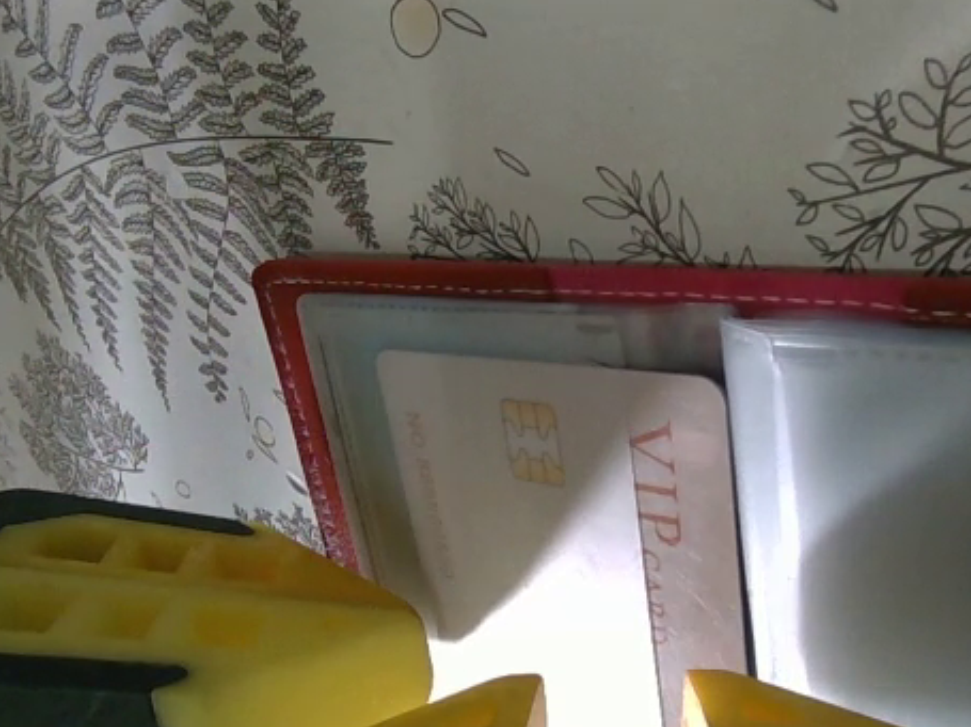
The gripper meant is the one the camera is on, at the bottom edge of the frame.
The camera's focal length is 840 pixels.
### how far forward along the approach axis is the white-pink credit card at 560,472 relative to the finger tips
Roughly 25 mm

